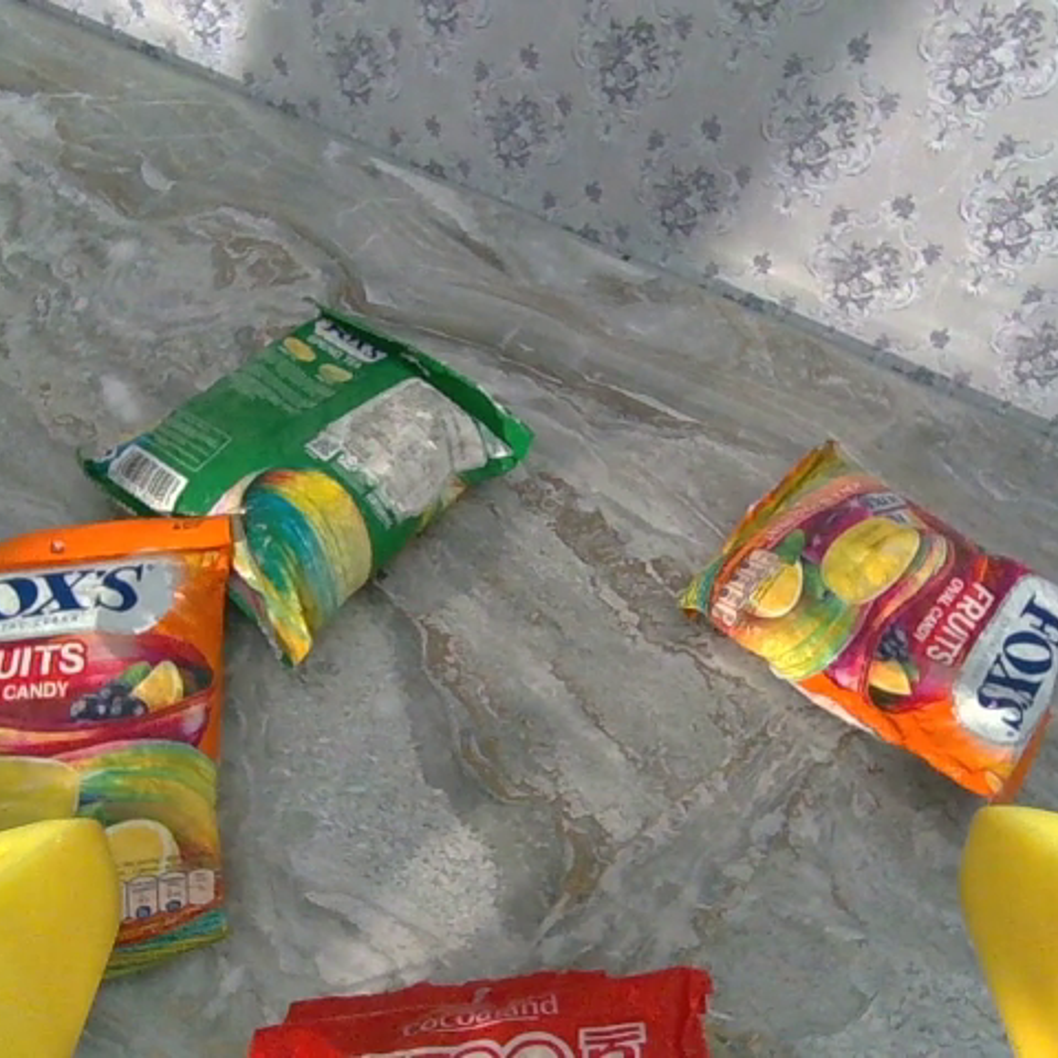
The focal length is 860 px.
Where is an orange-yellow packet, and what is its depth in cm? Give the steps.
Location: (922, 638)
Opposite edges: (741, 520), (1048, 715)
Apparent size = sqrt((1048 - 741)^2 + (715 - 520)^2) = 364 px
Physical size ≈ 14.5 cm
Distance from the camera = focal length * physical size / apparent size = 860 * 14.5 / 364 = 34.3 cm
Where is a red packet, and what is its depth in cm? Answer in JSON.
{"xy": [541, 1015], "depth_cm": 22.9}
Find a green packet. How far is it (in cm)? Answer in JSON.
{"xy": [336, 441], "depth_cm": 35.3}
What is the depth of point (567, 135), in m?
0.527
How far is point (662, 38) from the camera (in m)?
0.466
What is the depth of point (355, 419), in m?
0.366
